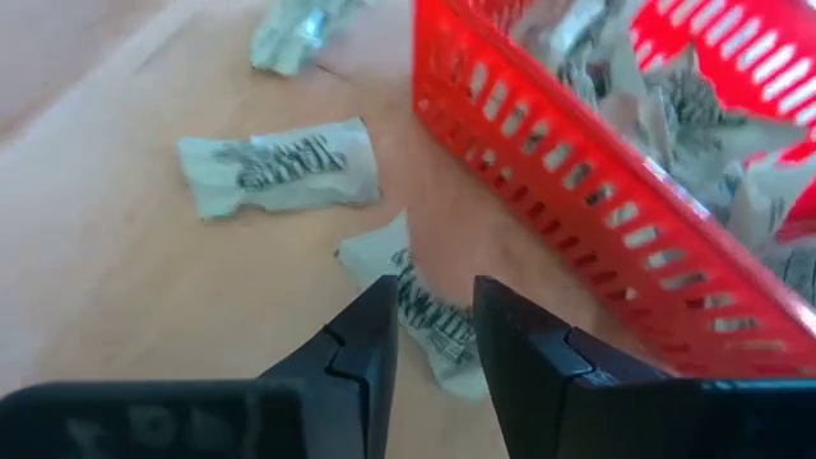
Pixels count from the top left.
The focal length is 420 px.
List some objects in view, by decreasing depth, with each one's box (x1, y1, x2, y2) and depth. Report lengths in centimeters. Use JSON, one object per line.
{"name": "white candy packet", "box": [250, 0, 374, 76], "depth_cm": 14.0}
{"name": "white candy packet", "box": [584, 4, 676, 170], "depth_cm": 13.9}
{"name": "white candy packet", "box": [509, 0, 606, 71], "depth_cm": 13.8}
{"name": "white candy packet", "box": [558, 47, 599, 111], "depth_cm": 13.4}
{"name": "white candy packet", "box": [644, 47, 806, 195], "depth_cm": 13.3}
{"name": "white candy packet", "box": [177, 117, 381, 219], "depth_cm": 12.2}
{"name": "white candy packet", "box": [759, 237, 816, 306], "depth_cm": 11.4}
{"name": "white candy packet", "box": [727, 154, 816, 250], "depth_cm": 10.6}
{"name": "white candy packet", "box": [337, 212, 488, 400], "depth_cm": 10.6}
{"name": "red plastic basket", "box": [413, 0, 816, 377], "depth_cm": 9.8}

